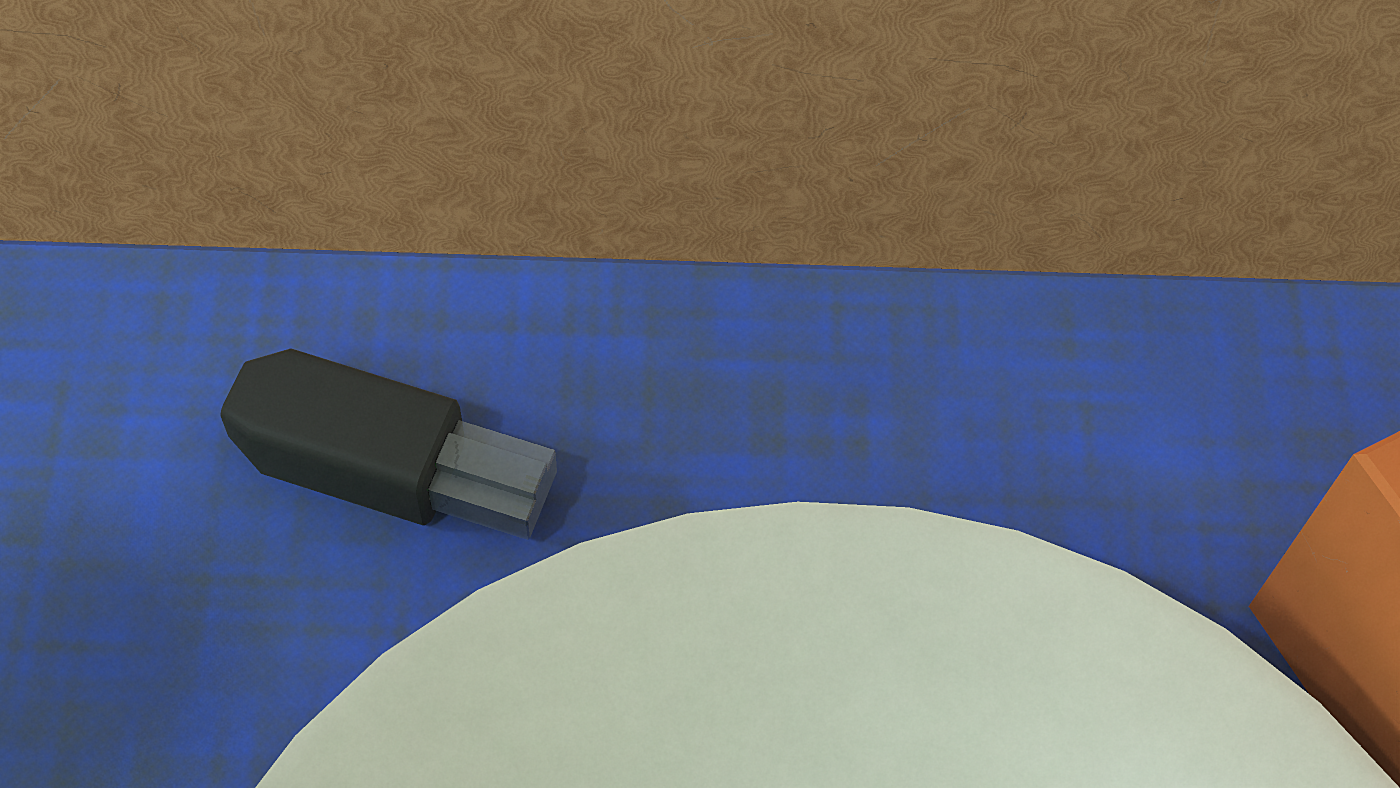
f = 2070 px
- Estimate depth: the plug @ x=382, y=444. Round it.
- About 29 cm
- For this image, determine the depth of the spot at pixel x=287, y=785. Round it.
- About 26 cm
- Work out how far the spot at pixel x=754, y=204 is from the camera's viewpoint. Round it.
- About 89 cm
